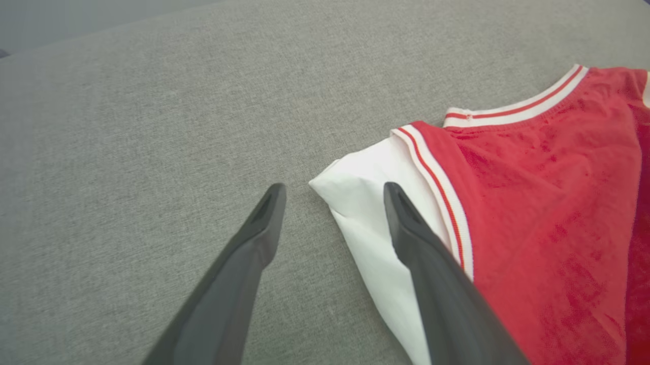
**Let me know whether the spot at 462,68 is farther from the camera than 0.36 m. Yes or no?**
No

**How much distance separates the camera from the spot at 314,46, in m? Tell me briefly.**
The spot at 314,46 sits 0.23 m from the camera.

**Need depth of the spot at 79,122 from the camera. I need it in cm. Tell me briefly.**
The camera sees the spot at 79,122 at a depth of 18 cm.

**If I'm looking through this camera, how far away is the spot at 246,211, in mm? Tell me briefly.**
The spot at 246,211 appears at a camera distance of 161 mm.

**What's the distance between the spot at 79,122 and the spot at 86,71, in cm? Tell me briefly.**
The estimated distance from the spot at 86,71 to the spot at 79,122 is 6 cm.

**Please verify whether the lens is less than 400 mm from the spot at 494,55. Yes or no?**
Yes

